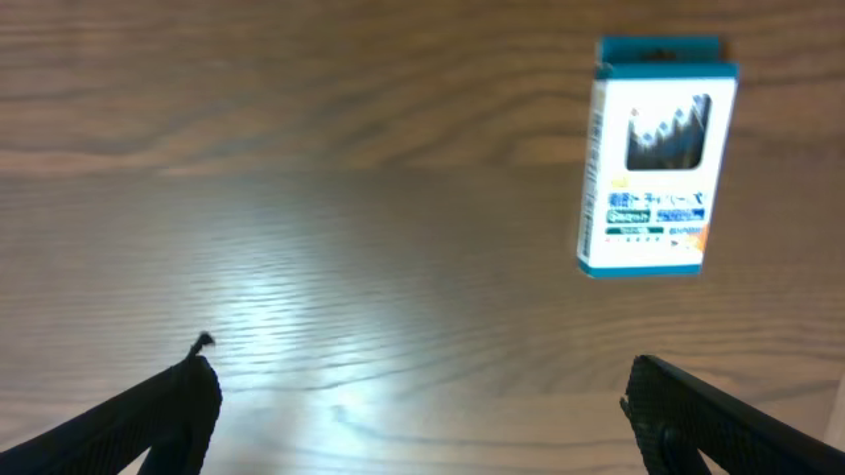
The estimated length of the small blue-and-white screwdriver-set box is 5.8 in.
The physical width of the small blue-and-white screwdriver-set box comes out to 3.1 in.
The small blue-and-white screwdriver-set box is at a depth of 9.6 in.
